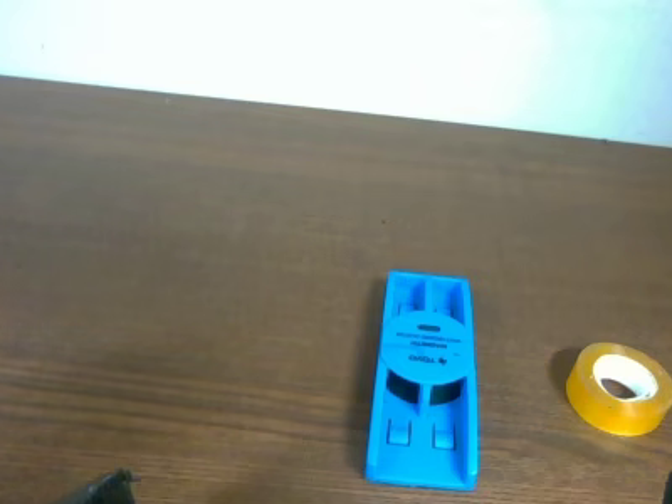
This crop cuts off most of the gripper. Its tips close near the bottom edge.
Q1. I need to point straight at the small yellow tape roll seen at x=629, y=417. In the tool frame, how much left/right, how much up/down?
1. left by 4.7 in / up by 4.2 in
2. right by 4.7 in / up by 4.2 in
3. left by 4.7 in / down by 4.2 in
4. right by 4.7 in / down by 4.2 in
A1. 4. right by 4.7 in / down by 4.2 in

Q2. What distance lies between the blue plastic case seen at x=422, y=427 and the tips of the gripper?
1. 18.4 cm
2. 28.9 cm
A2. 1. 18.4 cm

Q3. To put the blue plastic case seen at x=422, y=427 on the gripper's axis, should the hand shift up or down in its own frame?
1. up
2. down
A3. 2. down

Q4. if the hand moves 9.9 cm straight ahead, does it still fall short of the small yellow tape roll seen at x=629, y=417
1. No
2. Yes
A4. 2. Yes

